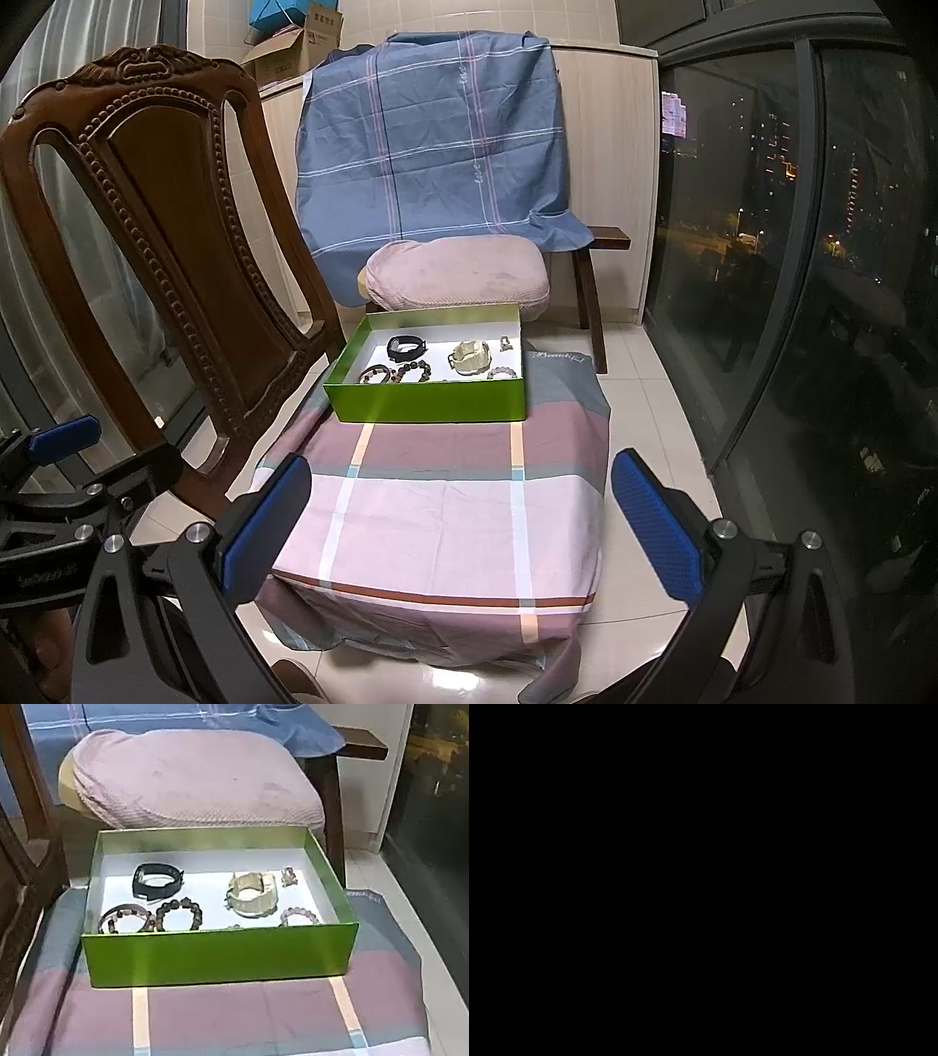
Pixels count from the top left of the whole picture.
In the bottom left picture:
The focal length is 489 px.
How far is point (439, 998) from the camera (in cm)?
104.5
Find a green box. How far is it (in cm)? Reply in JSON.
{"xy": [220, 958], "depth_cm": 48.0}
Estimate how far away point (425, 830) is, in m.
1.263
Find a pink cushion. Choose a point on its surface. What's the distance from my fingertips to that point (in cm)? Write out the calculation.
Where the fingertips would meet: pixel (170, 1050), depth: about 13.1 cm
Pink cushion: pixel (196, 777), depth: about 72.1 cm
Ahead = object depth - fingertip depth = 72.1 - 13.1 = 59.0 cm
Right of the fingertips: about 3.9 cm
Down from the fingertips: about -25.6 cm
Distance = sqrt(ahead^2 + right^2 + down^2) = sqrt(59.0^2 + 3.9^2 + (-25.6)^2) = 64.4 cm
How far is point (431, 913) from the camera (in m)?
1.222
